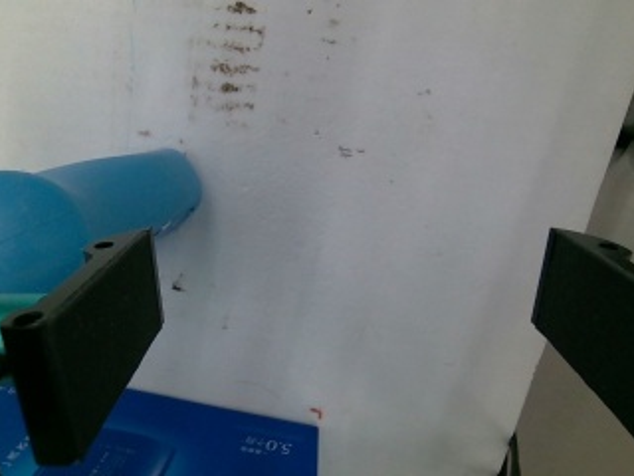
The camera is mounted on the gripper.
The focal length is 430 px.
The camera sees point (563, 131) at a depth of two hundred sixty-four millimetres.
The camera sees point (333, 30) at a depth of two hundred fifty-two millimetres.
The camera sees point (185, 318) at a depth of two hundred ninety-seven millimetres.
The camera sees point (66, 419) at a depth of sixty-six millimetres.
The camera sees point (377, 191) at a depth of two hundred seventy-four millimetres.
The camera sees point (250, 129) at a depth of two hundred sixty-six millimetres.
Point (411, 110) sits two hundred sixty-two millimetres from the camera.
